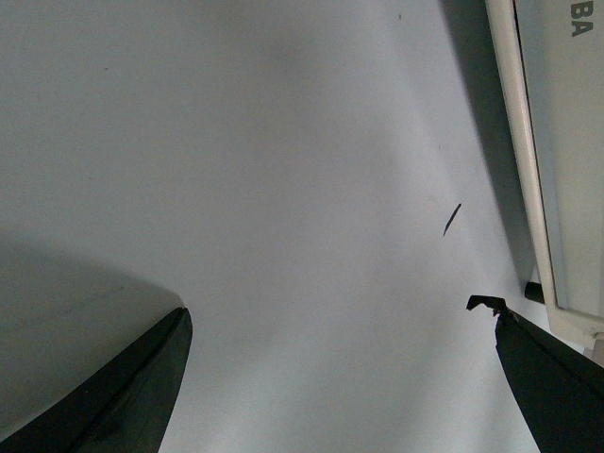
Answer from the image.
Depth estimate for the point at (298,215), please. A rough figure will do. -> around 12cm
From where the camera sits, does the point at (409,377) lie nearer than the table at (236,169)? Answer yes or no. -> no
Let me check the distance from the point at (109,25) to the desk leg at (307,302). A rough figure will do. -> not in frame
